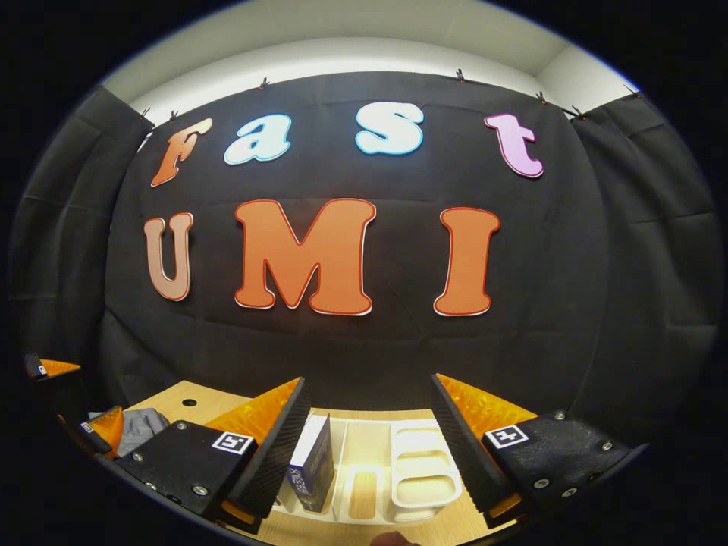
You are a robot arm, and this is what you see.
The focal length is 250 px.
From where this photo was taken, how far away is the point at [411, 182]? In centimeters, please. Roughly 56.5 cm.
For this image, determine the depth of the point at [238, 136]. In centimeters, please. About 59.5 cm from the camera.
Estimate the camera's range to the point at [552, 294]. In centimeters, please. Roughly 59.3 cm from the viewpoint.
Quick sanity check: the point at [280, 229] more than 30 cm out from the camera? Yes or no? Yes.
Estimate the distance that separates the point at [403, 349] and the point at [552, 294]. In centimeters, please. Close to 51.1 cm.
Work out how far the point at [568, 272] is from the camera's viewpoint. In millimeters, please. Looks like 582 mm.
